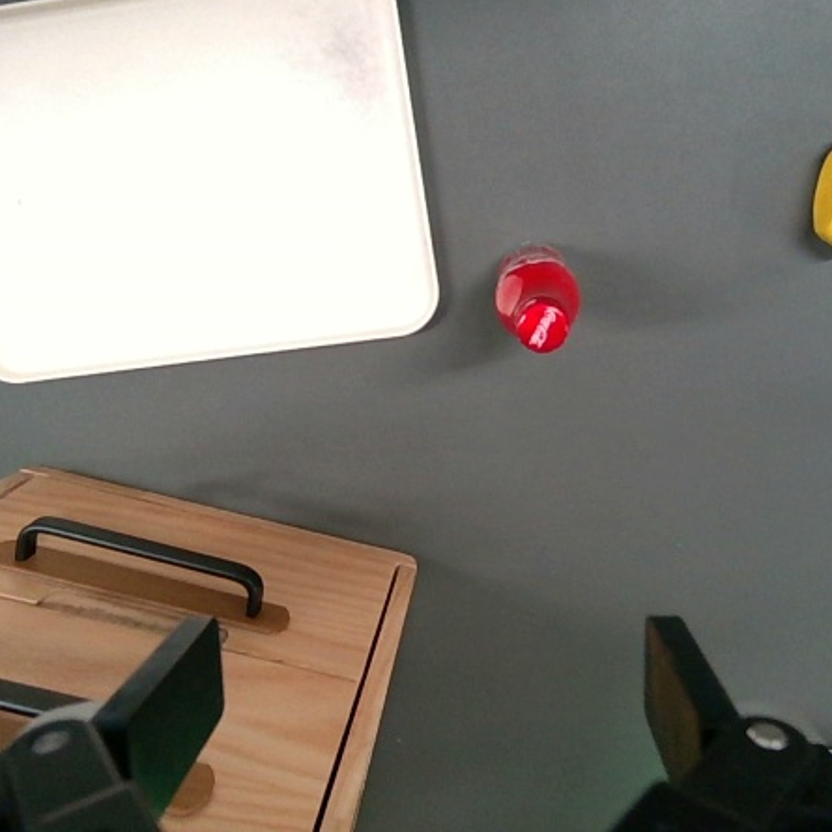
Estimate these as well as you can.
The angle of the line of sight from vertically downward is 20 deg.
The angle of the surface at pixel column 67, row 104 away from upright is 90 deg.
